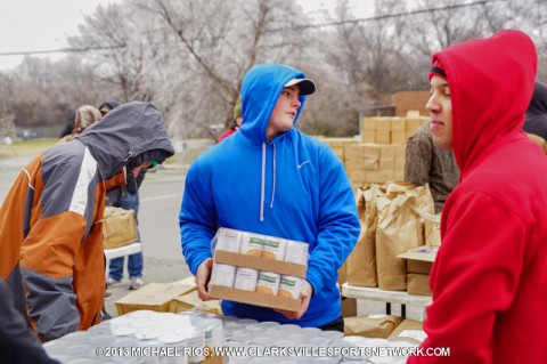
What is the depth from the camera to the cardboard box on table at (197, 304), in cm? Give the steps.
Edges: (170, 302), (220, 306)
True span parallel to the image plane: about 35.7 cm
Span in the image = sqrt((220 - 170)^2 + (306 - 302)^2) = 50 px
Focal length: about 620 px
Distance = focal length * true span / span in the image = 620 * 35.7 / 50 = 442.7 cm
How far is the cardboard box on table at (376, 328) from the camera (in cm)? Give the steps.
Edges: (344, 322), (401, 322)
True span parallel to the image plane: about 37.1 cm
Span in the image = 401 - 344 = 57 px
Distance = focal length * true span / span in the image = 620 * 37.1 / 57 = 403.5 cm
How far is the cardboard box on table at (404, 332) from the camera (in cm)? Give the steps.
Edges: (390, 334), (424, 337)
True span parallel to the image plane: about 20.5 cm
Span in the image = sqrt((424 - 390)^2 + (337 - 334)^2) = 34 px
Distance = focal length * true span / span in the image = 620 * 20.5 / 34 = 373.8 cm
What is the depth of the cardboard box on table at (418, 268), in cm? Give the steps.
Edges: (420, 246), (420, 295)
True span parallel to the image plane: about 29.4 cm
Span in the image = 295 - 246 = 49 px
Distance = focal length * true span / span in the image = 620 * 29.4 / 49 = 372.0 cm
